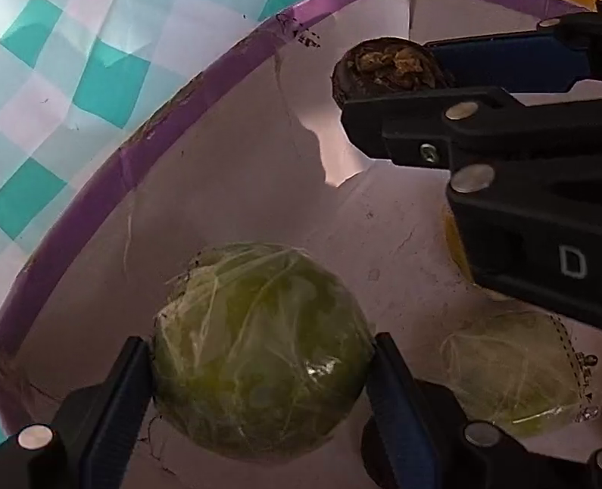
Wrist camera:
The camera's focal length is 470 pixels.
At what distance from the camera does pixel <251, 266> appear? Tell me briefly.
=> Seen from the camera, pixel <251, 266> lies at a depth of 10.7 centimeters.
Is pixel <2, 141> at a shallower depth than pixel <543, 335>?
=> No.
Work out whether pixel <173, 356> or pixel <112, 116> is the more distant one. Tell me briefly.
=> Looking at pixel <173, 356> and pixel <112, 116>, the one further back is pixel <112, 116>.
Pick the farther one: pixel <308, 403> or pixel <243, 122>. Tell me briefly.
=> Of pixel <308, 403> and pixel <243, 122>, the one with the larger depth is pixel <243, 122>.
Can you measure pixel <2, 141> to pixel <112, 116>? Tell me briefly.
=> distance from pixel <2, 141> to pixel <112, 116> is roughly 10.0 centimeters
